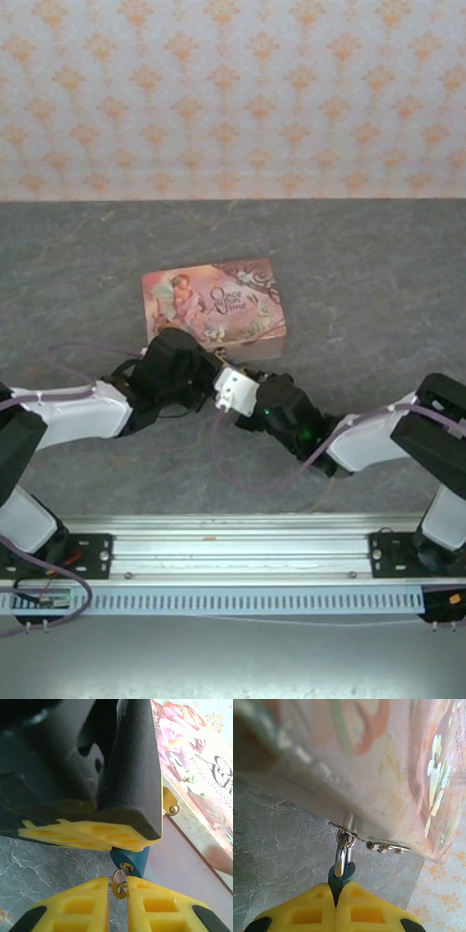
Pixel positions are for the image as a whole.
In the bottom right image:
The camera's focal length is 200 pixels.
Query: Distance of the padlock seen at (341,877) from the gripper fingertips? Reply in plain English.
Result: My estimate: 0.010 m.
